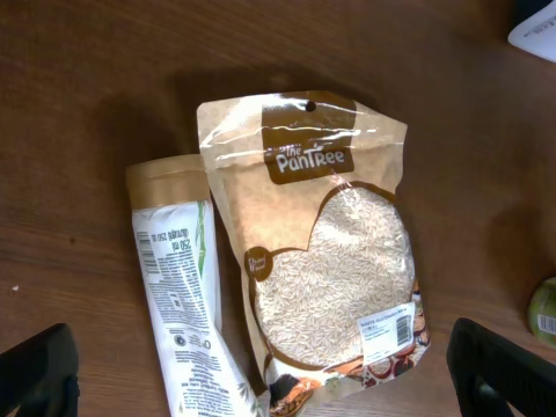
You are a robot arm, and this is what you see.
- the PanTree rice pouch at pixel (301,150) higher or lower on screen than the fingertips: higher
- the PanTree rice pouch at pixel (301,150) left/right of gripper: right
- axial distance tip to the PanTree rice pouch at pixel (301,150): 8 inches
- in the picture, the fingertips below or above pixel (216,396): above
